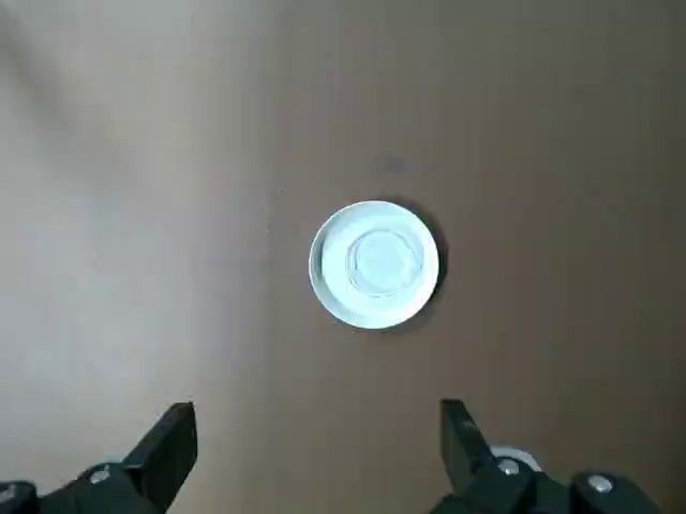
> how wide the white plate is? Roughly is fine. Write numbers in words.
nineteen centimetres
